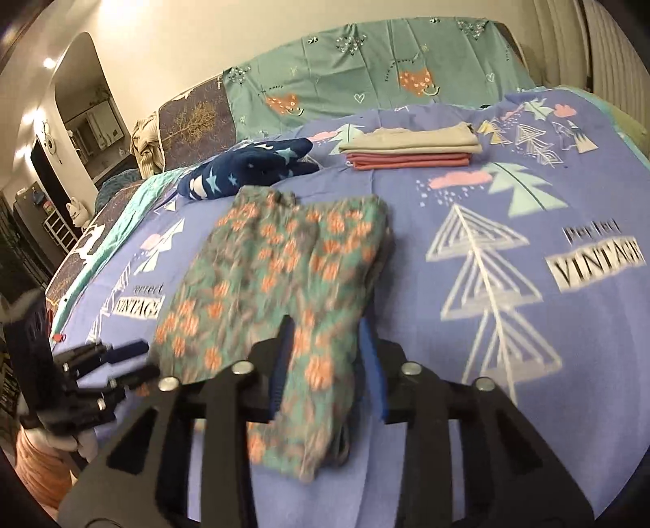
The spot at pixel (355, 98) is at a depth of 0.873 m.
Relative to the camera, the teal sheet at (365, 73) sits at a depth of 0.816 m.
The range from the camera to the spot at pixel (258, 311) is 0.199 m.
The trousers at (276, 252) sits 0.253 m from the camera.
